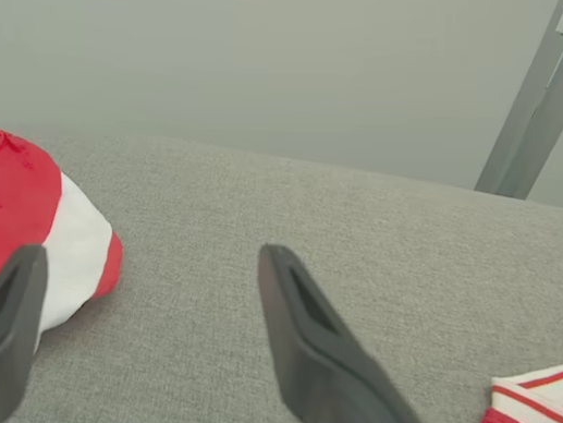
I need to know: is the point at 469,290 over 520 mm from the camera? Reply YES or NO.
NO
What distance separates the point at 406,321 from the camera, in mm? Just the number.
312
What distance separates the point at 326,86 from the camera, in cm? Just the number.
76.6
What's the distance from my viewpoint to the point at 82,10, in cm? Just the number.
69.7
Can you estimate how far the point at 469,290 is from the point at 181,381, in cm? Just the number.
19.3
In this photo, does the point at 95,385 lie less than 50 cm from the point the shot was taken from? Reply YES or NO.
YES
